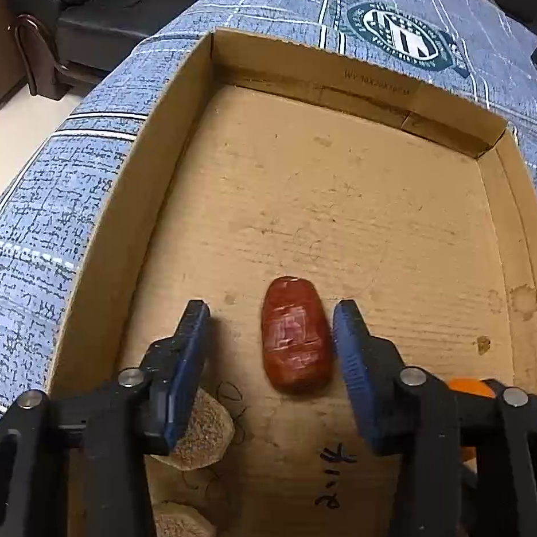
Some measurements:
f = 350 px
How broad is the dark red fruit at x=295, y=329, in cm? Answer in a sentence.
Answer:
The breadth of the dark red fruit at x=295, y=329 is about 2.3 cm.
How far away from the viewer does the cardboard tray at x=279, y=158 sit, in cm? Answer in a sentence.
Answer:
The camera sees the cardboard tray at x=279, y=158 at a depth of 18.1 cm.
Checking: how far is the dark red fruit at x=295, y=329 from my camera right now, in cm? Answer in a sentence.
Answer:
The dark red fruit at x=295, y=329 lies at roughly 11.3 cm from the camera.
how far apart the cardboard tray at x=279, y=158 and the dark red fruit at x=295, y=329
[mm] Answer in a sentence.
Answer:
distance from the cardboard tray at x=279, y=158 to the dark red fruit at x=295, y=329 is roughly 96 mm
